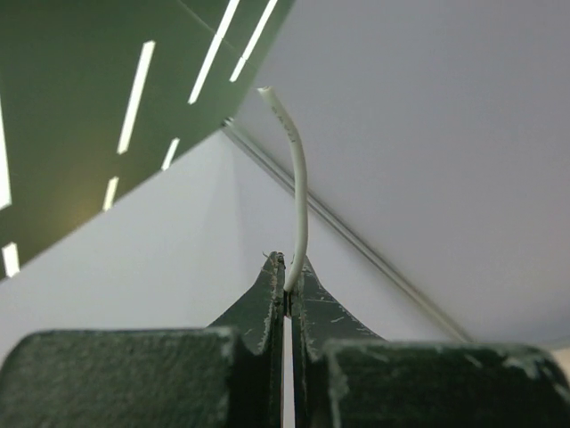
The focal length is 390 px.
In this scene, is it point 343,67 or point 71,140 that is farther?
point 71,140

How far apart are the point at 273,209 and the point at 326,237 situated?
0.527 ft

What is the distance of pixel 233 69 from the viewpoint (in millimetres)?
3198

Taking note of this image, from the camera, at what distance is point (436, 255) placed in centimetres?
95.4

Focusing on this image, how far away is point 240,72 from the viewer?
10.832 ft

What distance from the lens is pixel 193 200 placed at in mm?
879

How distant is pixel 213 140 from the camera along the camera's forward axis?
998mm

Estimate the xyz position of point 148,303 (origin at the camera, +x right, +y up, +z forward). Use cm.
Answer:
(-25.5, -16.7, 71.8)

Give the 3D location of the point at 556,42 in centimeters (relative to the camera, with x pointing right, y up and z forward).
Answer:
(43.6, 27.6, 60.6)

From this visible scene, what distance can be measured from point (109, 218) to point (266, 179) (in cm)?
40.6

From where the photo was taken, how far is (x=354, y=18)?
74.1 centimetres

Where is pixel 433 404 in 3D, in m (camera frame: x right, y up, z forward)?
(0.012, -0.015, 0.030)

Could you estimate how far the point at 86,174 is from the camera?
2586mm

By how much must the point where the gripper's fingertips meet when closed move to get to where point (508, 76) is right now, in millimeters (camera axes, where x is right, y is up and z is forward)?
(391, 262, 517)

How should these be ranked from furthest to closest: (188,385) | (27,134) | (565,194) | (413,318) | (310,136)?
1. (27,134)
2. (413,318)
3. (310,136)
4. (565,194)
5. (188,385)

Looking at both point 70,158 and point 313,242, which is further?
point 70,158

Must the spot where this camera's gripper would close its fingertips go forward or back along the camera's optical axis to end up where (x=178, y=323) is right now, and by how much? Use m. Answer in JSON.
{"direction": "forward", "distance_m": 0.577}

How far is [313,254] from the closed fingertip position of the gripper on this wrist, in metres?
0.828

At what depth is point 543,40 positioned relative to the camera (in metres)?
0.614

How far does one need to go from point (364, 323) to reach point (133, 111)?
2.234m

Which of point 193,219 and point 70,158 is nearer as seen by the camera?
point 193,219

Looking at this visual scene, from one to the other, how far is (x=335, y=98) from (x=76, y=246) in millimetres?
607

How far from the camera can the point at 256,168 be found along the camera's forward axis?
1022 mm

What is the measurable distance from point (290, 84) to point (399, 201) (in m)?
0.379

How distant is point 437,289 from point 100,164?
2381 mm

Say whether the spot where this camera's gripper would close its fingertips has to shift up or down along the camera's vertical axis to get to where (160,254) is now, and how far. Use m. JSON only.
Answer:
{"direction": "down", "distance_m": 0.062}

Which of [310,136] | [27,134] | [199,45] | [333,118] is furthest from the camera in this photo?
[199,45]
